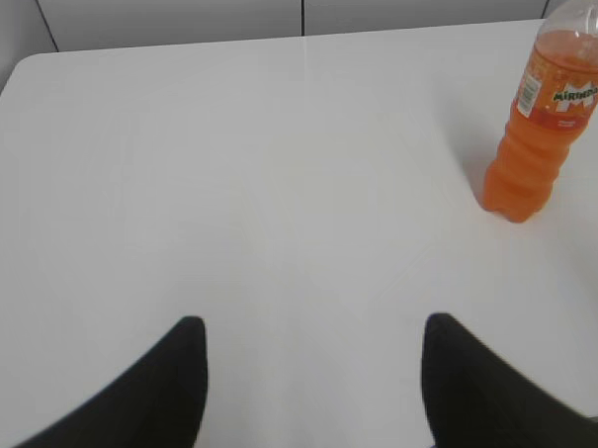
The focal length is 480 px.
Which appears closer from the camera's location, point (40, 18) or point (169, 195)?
point (169, 195)

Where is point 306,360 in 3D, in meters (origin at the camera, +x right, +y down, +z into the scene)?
(0.006, 0.097, 0.351)

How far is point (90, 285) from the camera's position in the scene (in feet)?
1.316

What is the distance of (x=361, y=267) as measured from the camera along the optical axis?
1.319 feet

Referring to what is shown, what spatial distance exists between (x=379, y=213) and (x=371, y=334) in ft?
0.399

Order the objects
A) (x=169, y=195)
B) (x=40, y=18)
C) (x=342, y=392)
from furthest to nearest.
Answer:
(x=40, y=18)
(x=169, y=195)
(x=342, y=392)

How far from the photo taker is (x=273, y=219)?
17.32 inches

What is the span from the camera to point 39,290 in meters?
0.400

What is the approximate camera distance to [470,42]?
0.628 metres

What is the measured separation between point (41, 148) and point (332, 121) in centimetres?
31.1

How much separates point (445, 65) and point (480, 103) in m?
0.083

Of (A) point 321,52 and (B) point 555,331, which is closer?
(B) point 555,331

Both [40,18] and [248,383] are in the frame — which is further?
[40,18]

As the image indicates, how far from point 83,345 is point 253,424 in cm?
14.2

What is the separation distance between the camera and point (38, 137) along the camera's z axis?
530mm

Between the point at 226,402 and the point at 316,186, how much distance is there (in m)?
0.214

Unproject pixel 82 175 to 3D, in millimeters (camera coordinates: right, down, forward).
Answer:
(-215, -48, 489)

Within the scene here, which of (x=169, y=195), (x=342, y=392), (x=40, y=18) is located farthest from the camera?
(x=40, y=18)

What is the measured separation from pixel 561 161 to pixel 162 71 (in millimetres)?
463

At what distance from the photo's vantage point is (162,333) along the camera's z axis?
370 millimetres

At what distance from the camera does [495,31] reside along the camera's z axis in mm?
646

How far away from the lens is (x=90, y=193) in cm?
47.1

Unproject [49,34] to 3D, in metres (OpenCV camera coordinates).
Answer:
(-0.357, -0.272, 0.698)
